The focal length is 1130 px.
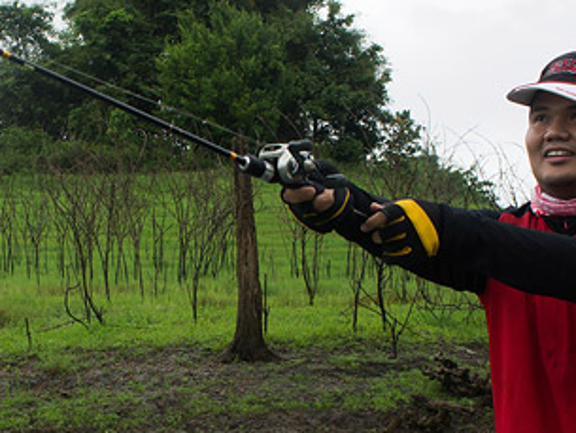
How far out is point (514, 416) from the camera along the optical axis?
8.83 ft

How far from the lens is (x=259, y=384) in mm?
14690

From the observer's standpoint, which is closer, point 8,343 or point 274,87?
point 8,343

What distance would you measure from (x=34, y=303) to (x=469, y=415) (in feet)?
28.5

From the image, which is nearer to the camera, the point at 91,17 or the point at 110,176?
the point at 110,176

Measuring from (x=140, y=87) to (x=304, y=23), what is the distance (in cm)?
699

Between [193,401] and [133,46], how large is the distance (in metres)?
26.2

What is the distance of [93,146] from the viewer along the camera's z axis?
33.1 meters

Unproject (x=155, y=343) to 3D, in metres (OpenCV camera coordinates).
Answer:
(-1.94, 1.86, 16.49)

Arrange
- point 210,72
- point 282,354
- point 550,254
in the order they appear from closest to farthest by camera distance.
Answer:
point 550,254 < point 282,354 < point 210,72

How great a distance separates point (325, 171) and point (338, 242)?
82.3ft

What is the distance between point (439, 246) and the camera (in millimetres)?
2563

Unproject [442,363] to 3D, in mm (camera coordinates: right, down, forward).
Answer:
(1960, 1890, 14785)

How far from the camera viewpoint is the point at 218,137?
31.0 meters

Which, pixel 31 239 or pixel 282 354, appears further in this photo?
pixel 31 239

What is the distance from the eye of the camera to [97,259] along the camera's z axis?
26.1m

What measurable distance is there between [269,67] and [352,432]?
75.9ft

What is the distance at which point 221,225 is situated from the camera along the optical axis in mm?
22371

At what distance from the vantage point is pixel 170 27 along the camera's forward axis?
1574 inches

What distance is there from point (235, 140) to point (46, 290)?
7963 millimetres

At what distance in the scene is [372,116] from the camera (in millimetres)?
40507

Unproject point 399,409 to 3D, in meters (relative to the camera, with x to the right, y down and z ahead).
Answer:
(1.35, 2.37, 14.10)

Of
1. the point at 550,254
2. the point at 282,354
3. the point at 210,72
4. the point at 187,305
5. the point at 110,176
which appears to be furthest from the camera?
the point at 210,72
